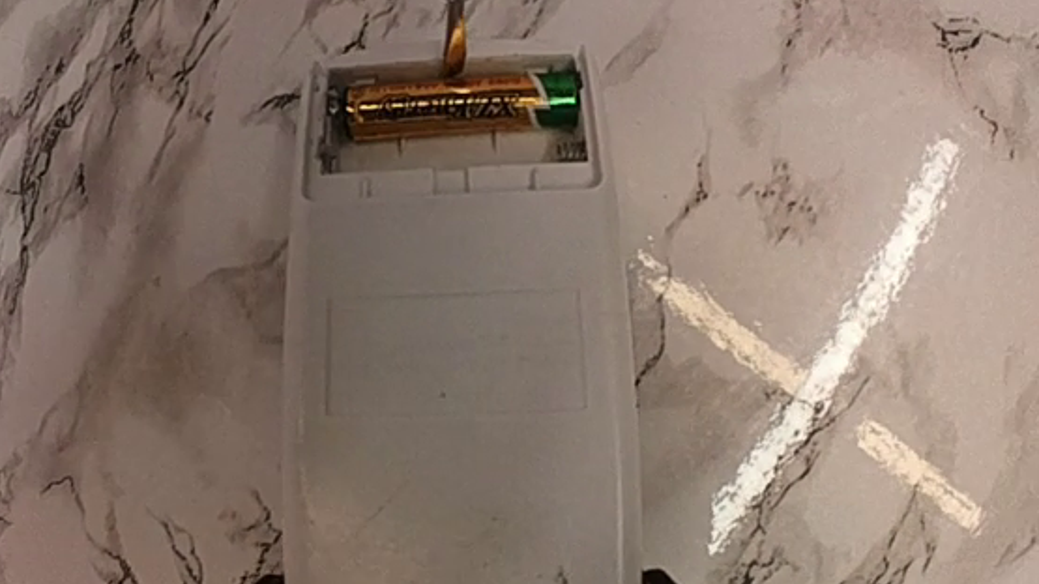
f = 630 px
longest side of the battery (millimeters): 41
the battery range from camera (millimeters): 107
